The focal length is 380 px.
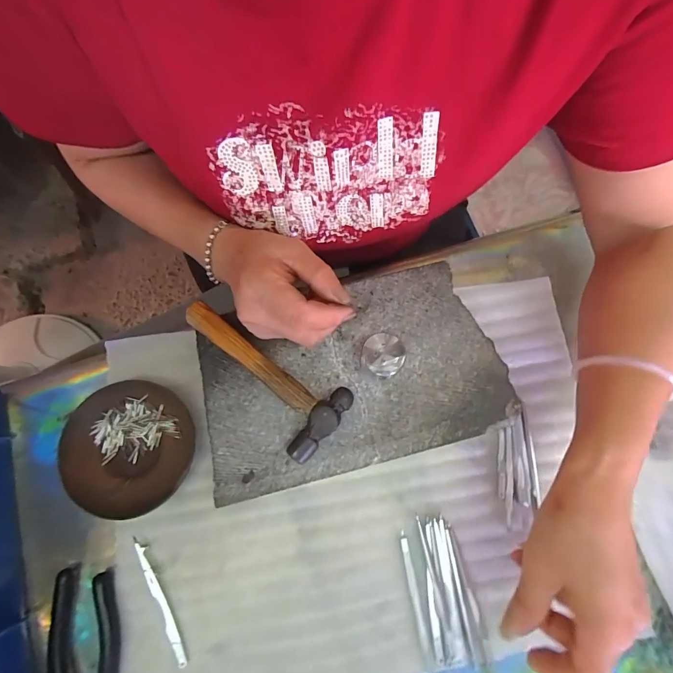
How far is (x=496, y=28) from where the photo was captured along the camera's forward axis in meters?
0.201

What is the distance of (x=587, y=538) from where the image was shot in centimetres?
22.5

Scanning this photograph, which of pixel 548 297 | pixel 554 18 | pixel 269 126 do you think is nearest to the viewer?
pixel 554 18

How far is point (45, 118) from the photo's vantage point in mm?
298

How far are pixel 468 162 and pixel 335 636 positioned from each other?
14.79 inches

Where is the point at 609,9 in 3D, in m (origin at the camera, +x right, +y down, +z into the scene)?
(0.129, -0.154, 0.185)

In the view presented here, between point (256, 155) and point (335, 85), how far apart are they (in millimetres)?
74

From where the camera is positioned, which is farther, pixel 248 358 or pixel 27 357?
pixel 27 357

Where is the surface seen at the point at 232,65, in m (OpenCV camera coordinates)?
(-0.060, -0.157, 0.226)

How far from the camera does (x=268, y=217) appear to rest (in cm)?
30.5

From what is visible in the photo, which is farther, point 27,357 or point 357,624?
point 27,357

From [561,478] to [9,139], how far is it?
1207mm

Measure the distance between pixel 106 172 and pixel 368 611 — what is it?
1.489 feet

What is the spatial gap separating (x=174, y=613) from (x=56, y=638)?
8.9 cm

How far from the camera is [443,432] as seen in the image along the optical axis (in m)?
0.300

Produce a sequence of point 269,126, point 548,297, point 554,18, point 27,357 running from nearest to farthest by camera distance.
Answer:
point 554,18 → point 269,126 → point 548,297 → point 27,357

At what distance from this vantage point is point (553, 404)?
0.357 metres

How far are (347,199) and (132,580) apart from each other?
366mm

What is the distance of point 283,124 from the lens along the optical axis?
0.834 ft

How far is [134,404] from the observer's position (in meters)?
0.356

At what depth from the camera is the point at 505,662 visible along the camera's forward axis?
0.986 feet

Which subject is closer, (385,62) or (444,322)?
(385,62)

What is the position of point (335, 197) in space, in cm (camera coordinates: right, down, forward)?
(-0.1, -10.5, 29.2)
